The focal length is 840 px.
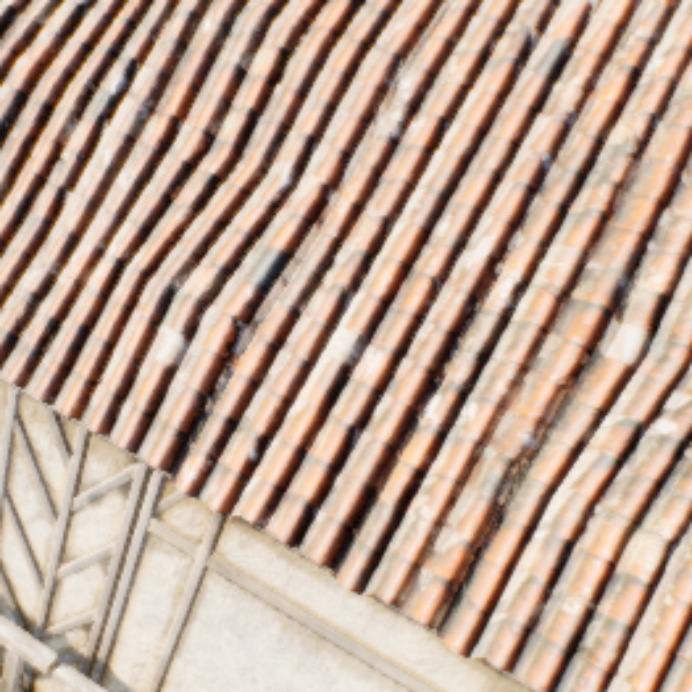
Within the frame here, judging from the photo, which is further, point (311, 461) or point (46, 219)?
point (46, 219)

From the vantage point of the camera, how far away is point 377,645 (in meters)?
4.40

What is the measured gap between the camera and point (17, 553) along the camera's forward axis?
5168mm

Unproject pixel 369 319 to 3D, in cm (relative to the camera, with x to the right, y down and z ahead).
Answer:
(9, -13, 443)

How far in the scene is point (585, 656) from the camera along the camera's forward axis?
4.04 metres

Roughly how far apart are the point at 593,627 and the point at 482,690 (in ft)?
2.11

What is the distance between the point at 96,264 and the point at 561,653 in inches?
119

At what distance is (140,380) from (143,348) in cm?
17

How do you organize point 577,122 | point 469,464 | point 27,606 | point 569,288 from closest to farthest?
point 469,464, point 569,288, point 577,122, point 27,606

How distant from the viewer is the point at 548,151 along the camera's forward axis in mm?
4714

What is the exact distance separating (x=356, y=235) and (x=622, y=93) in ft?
5.13

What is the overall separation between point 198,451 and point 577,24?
3.08 meters

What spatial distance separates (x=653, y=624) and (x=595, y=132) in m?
2.46

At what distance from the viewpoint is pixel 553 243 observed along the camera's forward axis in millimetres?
4632

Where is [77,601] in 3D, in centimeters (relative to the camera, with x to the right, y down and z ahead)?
(-174, 165, 514)

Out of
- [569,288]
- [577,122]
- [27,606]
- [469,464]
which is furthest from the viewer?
[27,606]

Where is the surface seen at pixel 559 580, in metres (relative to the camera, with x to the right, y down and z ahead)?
(0.95, 1.10, 4.13)

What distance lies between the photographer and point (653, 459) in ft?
14.0

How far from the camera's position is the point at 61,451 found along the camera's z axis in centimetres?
459

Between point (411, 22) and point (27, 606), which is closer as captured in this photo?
point (411, 22)

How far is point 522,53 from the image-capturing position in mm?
4885

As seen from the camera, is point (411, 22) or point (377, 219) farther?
point (411, 22)

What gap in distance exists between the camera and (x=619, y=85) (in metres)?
4.83
